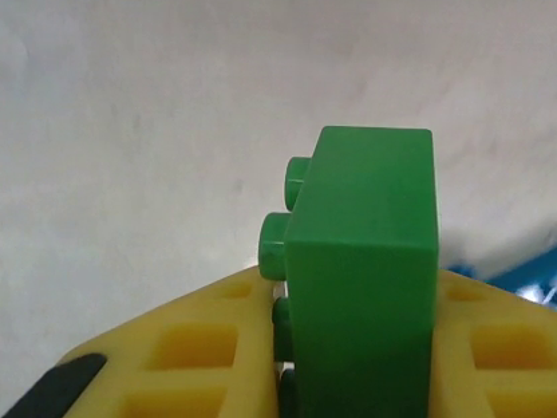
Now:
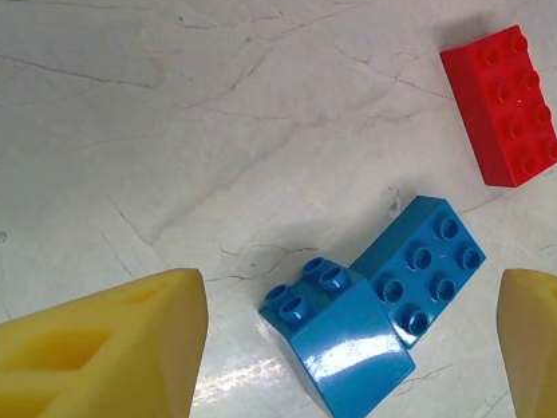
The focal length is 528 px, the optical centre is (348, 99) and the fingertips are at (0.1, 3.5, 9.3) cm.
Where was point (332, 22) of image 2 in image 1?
[525, 57]
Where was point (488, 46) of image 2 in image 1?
out of view
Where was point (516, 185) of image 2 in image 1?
out of view
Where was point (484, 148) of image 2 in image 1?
out of view
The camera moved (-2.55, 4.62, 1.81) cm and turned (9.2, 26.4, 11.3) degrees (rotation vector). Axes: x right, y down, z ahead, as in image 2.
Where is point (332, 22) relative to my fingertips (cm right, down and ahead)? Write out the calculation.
Match in image 1: (525, 57)
Lens distortion: small
With the camera's turn undone = (525, 57) rotated by (-9.2, -26.4, -11.3) degrees = (273, 134)
Parallax in y = 134 − 22 = 112 px
Pixels from centre = 134 − 99 = 35 px
Depth = (focal length × move down − pixels from centre × move ahead) / parallax = (528 × 4.62 − 35 × 1.81) / 112 = (2439.36 − 63.35) / 112 = 2376.01 / 112 = 21.2 cm
Right of the camera = (x − centre x) × depth / focal length = (332 − 348) × 21.2 / 528 = -0.6 cm
Down from the camera = (y − centre y) × depth / focal length = (22 − 99) × 21.2 / 528 = -3.1 cm
Offset = (right, down, depth) − fingertips = (-0.6, -3.1, 21.2) − (0.1, 3.5, 9.3) = (-0.7, -6.6, 11.9) cm
Between the fingers? no
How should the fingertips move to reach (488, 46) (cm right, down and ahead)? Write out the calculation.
Match in image 1: out of view, so can't triangulate
Estimated depth ≈ 21.6 cm
Right of the camera = (x − centre x) × depth / focal length = (488 − 348) × 21.6 / 528 = 5.7 cm
Down from the camera = (y − centre y) × depth / focal length = (46 − 99) × 21.6 / 528 = -2.2 cm
Offset = (right, down, depth) − fingertips = (5.7, -2.2, 21.6) − (0.1, 3.5, 9.3) = (5.6, -5.7, 12.3) cm
Between the fingers? no
